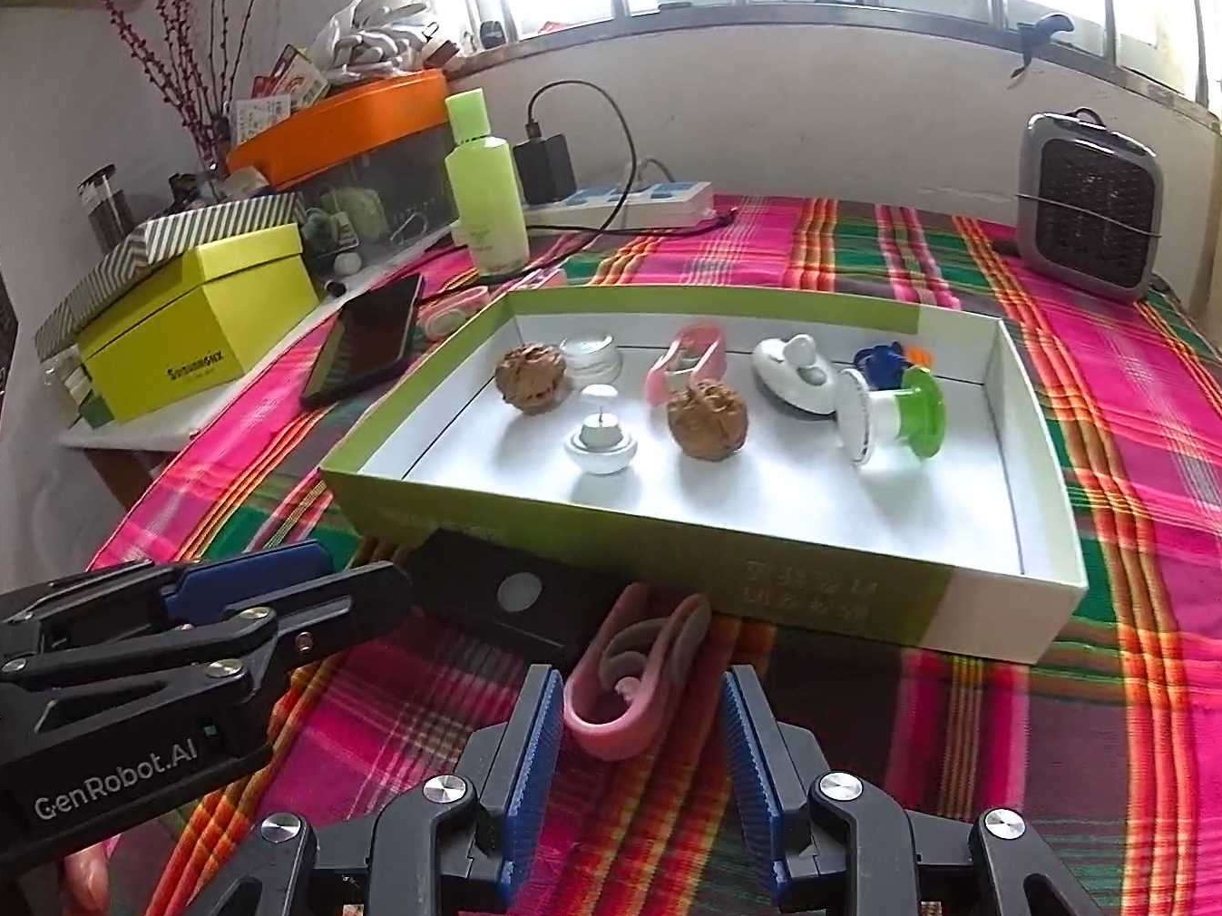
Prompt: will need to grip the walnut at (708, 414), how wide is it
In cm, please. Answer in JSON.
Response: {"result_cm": 3}

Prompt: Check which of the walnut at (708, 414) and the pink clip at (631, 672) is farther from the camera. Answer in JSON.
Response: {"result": "walnut"}

